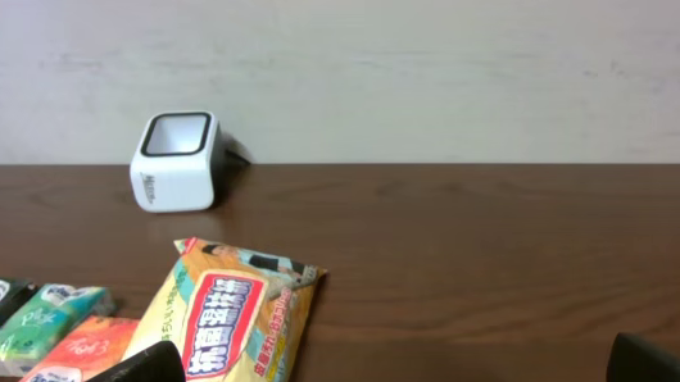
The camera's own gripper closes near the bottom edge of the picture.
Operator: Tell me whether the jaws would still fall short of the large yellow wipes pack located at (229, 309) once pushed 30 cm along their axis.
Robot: nope
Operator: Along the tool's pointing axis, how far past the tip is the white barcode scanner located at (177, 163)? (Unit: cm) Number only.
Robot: 37.7
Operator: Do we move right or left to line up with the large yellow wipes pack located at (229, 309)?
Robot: left
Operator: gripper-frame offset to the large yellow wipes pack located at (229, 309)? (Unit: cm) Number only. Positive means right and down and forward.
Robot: [-10.6, 9.2, 15.4]
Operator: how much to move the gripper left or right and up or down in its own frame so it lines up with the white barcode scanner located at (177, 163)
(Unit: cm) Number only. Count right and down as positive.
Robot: [-23.9, 5.7]
